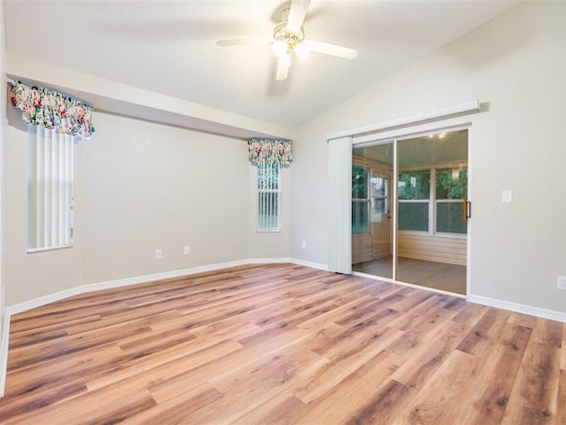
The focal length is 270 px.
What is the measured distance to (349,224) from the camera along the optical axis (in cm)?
416

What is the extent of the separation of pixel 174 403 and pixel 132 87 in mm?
3161

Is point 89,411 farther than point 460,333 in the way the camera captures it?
No

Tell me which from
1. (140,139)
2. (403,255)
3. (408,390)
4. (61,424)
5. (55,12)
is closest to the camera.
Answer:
(61,424)

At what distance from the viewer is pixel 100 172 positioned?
10.9 feet

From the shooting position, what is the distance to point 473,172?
3.02 metres

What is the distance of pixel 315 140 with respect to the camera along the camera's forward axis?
462 cm

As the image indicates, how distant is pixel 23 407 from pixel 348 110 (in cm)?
442

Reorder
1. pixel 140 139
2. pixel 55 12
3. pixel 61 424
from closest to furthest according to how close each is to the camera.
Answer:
pixel 61 424
pixel 55 12
pixel 140 139

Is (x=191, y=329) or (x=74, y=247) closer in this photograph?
(x=191, y=329)

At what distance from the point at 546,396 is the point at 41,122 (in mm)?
4464

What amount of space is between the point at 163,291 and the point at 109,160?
1.76 m

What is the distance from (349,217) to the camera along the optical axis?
416 cm

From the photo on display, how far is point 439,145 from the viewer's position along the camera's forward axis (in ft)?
12.8

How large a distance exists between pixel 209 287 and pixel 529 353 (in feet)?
10.2

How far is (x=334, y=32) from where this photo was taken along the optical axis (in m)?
2.85

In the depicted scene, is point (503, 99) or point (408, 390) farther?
point (503, 99)

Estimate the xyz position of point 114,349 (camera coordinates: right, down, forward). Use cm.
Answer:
(-122, 99, 198)

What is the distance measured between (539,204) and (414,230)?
7.74 feet

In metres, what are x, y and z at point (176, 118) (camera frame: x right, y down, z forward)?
(-1.41, -1.25, 3.64)

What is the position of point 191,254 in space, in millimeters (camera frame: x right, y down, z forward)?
(-1388, 645, 4172)

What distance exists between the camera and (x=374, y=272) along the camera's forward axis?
4219 millimetres

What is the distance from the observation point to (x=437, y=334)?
223 centimetres
